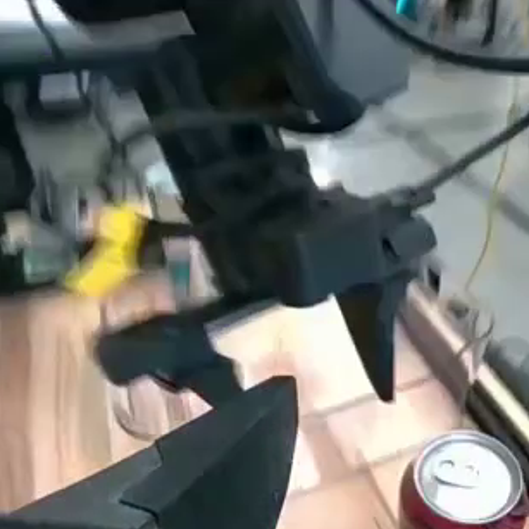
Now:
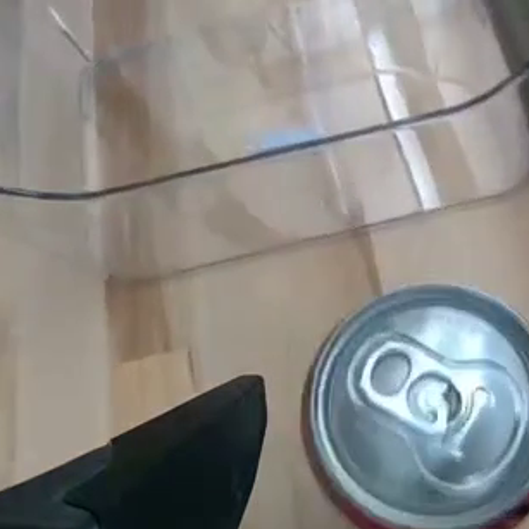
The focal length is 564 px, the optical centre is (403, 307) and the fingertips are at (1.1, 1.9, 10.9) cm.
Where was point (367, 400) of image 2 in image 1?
[436, 478]
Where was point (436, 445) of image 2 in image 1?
[470, 491]
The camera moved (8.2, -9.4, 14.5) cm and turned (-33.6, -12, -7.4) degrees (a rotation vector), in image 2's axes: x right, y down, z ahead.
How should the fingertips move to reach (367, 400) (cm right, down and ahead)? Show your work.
Match in image 1: (436, 478)
Lens distortion: small
Corrected for the turn = (436, 478) rotated by (33.6, 12, 7.4) degrees = (560, 148)
Shift in y = 148 - 400 = -252 px
Pixels from centre = 148 - 307 = -159 px
Depth = (focal length * move down - pixels from centre * move ahead) / shift = (564 * (-9.4) - (-159) * 14.5) / (-252) = (-5301.6 - (-2305.5)) / (-252) = -2996.1 / (-252) = 11.9 cm
Right of the camera = (x - centre x) * depth / focal length = (367 - 403) * 11.9 / 564 = -0.8 cm
Down from the camera = (y - centre y) * depth / focal length = (400 - 307) * 11.9 / 564 = 2.0 cm
Offset = (right, down, depth) - fingertips = (-0.8, 2.0, 11.9) - (1.1, 1.9, 10.9) = (-1.9, 0.1, 1.0) cm
If I closed now, would that point be between the fingertips? maybe
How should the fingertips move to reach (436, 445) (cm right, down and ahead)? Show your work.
Match in image 1: (470, 491)
Lens distortion: small
Corrected for the turn = (470, 491) rotated by (33.6, 12, 7.4) degrees = (592, 166)
Shift in y = 166 - 445 = -279 px
Pixels from centre = 166 - 307 = -141 px
Depth = (focal length * move down - pixels from centre * move ahead) / shift = (564 * (-9.4) - (-141) * 14.5) / (-279) = (-5301.6 - (-2044.5)) / (-279) = -3257.1 / (-279) = 11.7 cm
Right of the camera = (x - centre x) * depth / focal length = (436 - 403) * 11.7 / 564 = 0.7 cm
Down from the camera = (y - centre y) * depth / focal length = (445 - 307) * 11.7 / 564 = 2.9 cm
Offset = (right, down, depth) - fingertips = (0.7, 2.9, 11.7) - (1.1, 1.9, 10.9) = (-0.4, 1.0, 0.8) cm
If I closed now, would that point be between the fingertips? maybe
